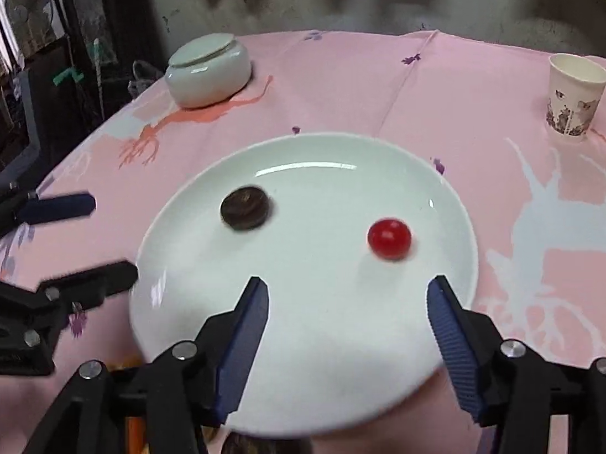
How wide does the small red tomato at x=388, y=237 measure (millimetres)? About 31 millimetres.
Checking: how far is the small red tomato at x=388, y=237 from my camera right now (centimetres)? About 23.2 centimetres.
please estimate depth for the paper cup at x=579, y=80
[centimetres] About 26.2 centimetres.
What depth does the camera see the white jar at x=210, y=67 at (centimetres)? About 43.1 centimetres.
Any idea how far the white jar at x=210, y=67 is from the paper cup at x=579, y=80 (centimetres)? About 46.0 centimetres.
